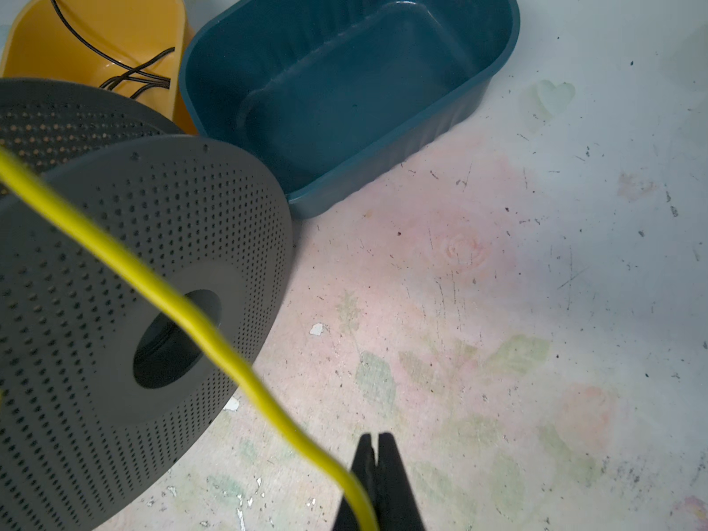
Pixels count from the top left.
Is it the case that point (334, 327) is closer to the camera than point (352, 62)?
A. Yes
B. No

A

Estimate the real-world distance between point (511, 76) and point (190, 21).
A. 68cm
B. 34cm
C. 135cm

B

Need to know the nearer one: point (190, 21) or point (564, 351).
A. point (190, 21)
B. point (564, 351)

B

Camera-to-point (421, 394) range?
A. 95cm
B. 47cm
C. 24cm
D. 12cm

C

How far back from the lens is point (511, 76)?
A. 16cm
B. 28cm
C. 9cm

B

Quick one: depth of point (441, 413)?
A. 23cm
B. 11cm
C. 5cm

A

